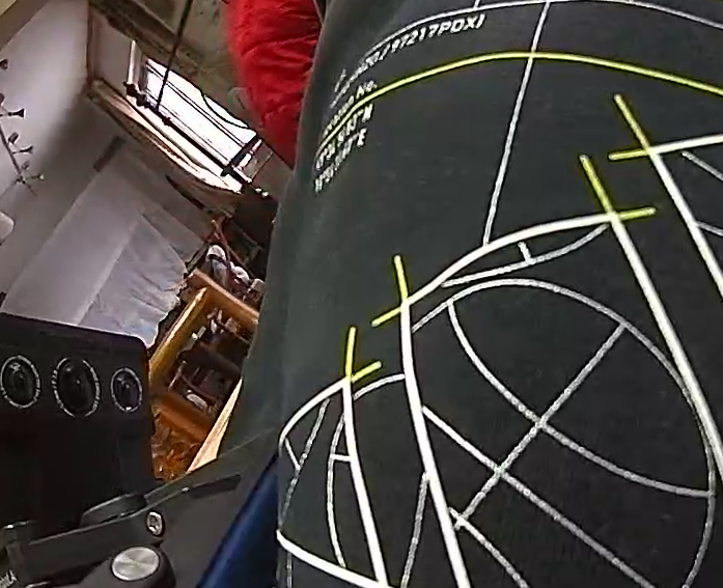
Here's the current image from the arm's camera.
Question: depth from camera for the spot at pixel (717,587)
1) 2.7 in
2) 3.9 in
Answer: 1

Question: Distance of the spot at pixel (619,449) from the lens?
1) 5.9 in
2) 2.9 in
3) 12.1 in
4) 1.4 in
Answer: 2

Question: Can you tell how far the spot at pixel (210,170) is from the camera?
1) 335.4 in
2) 158.3 in
Answer: 2

Question: Checking: how far is the spot at pixel (62,118) from my camera right now?
1) 268.9 in
2) 168.8 in
Answer: 2

Question: What's the depth of the spot at pixel (126,86) in this frame?
1) 81.5 in
2) 153.9 in
3) 290.4 in
4) 43.2 in
Answer: 2

Question: Along the viewing direction, how far away is the spot at pixel (422,296)?
1) 3.4 in
2) 1.6 in
Answer: 1

Question: How far from the spot at pixel (210,170) is the spot at pixel (126,86)?
1) 51.9 in
2) 33.0 in
3) 21.0 in
4) 13.4 in
Answer: 2

